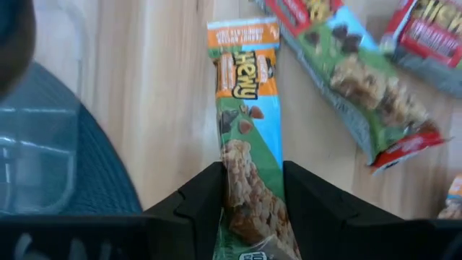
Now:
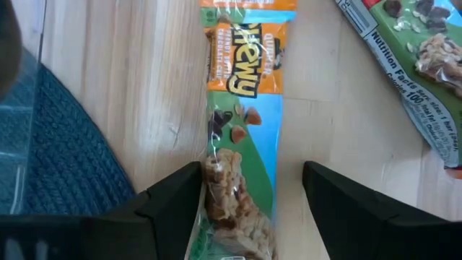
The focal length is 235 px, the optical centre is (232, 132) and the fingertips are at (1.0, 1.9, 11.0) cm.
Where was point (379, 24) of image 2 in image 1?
[303, 50]
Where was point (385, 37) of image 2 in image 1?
[309, 59]
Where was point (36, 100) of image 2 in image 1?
[77, 110]
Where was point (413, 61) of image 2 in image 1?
[327, 80]
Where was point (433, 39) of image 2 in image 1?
[346, 60]
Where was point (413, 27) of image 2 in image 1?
[330, 51]
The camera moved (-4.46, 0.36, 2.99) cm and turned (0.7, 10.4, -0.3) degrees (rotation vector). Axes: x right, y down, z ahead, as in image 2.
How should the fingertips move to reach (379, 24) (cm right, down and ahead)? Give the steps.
Same point in image 1: (303, 50)
Lens distortion: small
Without the rotation = (303, 50) rotated by (-0.7, -10.4, 0.3) degrees = (259, 56)
Parallax in x = 259 − 379 = -120 px
Pixels from centre = 259 − 232 = 27 px
Depth = (focal length × move right − pixels from centre × move ahead) ÷ parallax = (235 × (-4.46) − 27 × 2.99) ÷ (-120) = (-1048.1 − 80.73) ÷ (-120) = -1128.83 ÷ (-120) = 9.4 cm
Right of the camera = (x − centre x) × depth ÷ focal length = (379 − 232) × 9.4 ÷ 235 = 5.9 cm
Down from the camera = (y − centre y) × depth ÷ focal length = (24 − 132) × 9.4 ÷ 235 = -4.3 cm
From the fingertips = (right, down, depth) − fingertips = (5.9, -4.3, 9.4) − (1.0, 1.9, 11.0) = (4.9, -6.2, -1.6) cm
Between the fingers? no
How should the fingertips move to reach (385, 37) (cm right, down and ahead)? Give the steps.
Same point in image 1: (309, 59)
Lens distortion: small
Without the rotation = (309, 59) rotated by (-0.7, -10.4, 0.3) degrees = (264, 65)
Parallax in x = 264 − 385 = -121 px
Pixels from centre = 264 − 232 = 32 px
Depth = (focal length × move right − pixels from centre × move ahead) ÷ parallax = (235 × (-4.46) − 32 × 2.99) ÷ (-121) = (-1048.1 − 95.68) ÷ (-121) = -1143.78 ÷ (-121) = 9.5 cm
Right of the camera = (x − centre x) × depth ÷ focal length = (385 − 232) × 9.5 ÷ 235 = 6.2 cm
Down from the camera = (y − centre y) × depth ÷ focal length = (37 − 132) × 9.5 ÷ 235 = -3.8 cm
From the fingertips = (right, down, depth) − fingertips = (6.2, -3.8, 9.5) − (1.0, 1.9, 11.0) = (5.2, -5.7, -1.5) cm
Between the fingers? no
